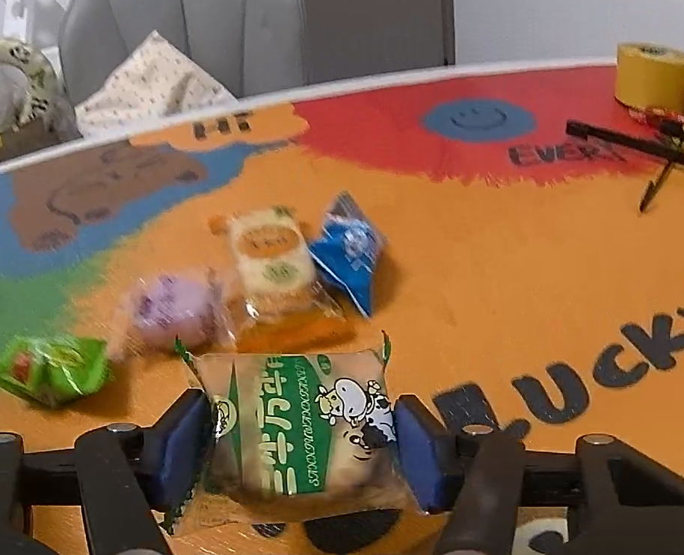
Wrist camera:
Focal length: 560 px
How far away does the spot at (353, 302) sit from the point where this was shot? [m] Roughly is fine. The camera is 0.28m from the spot at (353, 302).
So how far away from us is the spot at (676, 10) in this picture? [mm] 804mm or so.
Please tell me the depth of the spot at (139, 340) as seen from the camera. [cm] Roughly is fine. The spot at (139, 340) sits about 25cm away.
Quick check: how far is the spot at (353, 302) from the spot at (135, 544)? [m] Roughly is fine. It comes to 0.22m.
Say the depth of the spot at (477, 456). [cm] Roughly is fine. The spot at (477, 456) sits about 9cm away.
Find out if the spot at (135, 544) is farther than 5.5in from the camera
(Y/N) N
